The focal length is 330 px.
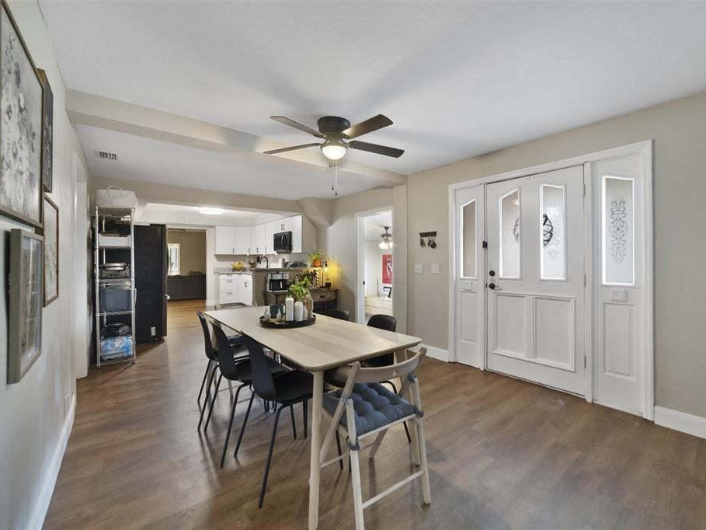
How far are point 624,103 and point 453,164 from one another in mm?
1758

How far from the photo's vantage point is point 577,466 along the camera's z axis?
1959 millimetres

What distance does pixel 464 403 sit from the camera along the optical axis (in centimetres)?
285

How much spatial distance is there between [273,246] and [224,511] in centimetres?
616

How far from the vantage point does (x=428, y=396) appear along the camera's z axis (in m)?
2.99

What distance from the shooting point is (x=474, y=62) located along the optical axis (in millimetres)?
1978

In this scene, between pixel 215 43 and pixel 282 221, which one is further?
pixel 282 221

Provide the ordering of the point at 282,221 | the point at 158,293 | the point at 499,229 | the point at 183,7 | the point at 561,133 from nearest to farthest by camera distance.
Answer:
the point at 183,7 < the point at 561,133 < the point at 499,229 < the point at 158,293 < the point at 282,221

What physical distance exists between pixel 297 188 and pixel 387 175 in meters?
1.74

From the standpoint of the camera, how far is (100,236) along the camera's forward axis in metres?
4.20

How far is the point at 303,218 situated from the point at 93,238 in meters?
3.26

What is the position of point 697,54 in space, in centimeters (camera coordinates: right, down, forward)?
(200, -123, 184)

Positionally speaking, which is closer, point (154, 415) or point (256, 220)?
point (154, 415)

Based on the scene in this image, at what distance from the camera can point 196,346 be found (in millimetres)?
4904

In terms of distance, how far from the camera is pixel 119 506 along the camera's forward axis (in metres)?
1.75

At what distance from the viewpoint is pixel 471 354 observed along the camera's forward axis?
12.6 ft

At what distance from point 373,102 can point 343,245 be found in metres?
3.65

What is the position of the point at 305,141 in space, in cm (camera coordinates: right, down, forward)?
(-47, -125, 340)

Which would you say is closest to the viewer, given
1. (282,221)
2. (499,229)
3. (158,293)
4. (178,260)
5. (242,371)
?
(242,371)

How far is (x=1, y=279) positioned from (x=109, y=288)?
370 centimetres

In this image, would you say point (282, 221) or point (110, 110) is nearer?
point (110, 110)

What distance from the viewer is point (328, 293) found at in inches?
240

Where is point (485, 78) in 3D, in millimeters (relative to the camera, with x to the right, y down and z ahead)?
(871, -1224, 2140)
